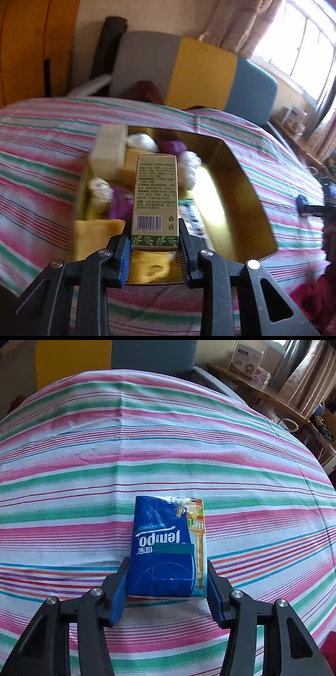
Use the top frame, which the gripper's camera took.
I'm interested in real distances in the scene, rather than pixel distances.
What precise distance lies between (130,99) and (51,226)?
0.910 m

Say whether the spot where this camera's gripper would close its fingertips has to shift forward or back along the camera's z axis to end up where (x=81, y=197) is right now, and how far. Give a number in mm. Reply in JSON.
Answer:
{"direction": "forward", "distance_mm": 46}

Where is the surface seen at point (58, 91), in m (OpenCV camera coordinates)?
(-0.829, -0.623, 0.908)

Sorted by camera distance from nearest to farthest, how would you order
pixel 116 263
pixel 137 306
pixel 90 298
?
pixel 90 298
pixel 116 263
pixel 137 306

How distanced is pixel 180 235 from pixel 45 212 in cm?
21.4

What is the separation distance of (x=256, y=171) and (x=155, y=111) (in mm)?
358

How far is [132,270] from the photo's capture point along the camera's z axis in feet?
0.415

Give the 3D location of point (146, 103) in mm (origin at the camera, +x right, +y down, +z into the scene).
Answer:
(-69, -220, 508)

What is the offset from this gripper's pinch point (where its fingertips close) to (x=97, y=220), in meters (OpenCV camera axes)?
(-0.068, 0.014, 0.034)

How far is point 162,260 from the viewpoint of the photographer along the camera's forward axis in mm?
147

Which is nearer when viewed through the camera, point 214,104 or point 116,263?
point 116,263

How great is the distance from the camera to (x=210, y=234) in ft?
0.750

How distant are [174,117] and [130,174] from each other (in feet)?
1.045

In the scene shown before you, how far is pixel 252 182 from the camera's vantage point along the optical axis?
36.5cm

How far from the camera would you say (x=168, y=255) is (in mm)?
158

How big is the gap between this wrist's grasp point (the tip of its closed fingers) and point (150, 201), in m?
0.031

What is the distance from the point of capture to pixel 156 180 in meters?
0.114

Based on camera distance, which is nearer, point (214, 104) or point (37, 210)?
point (37, 210)

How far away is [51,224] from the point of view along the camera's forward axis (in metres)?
0.172

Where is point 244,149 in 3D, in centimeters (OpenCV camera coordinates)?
(25.2, -6.6, 47.9)

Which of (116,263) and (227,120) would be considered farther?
(227,120)

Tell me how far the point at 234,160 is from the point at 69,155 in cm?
34.0

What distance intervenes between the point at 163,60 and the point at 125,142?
83.0 centimetres

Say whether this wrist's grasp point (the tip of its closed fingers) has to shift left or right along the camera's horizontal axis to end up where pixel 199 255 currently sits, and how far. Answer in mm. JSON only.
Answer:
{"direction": "right", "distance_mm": 28}

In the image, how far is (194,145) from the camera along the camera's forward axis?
35.8 centimetres

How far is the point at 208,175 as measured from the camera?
1.075 feet

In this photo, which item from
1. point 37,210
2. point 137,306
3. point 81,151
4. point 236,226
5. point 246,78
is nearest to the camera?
point 137,306
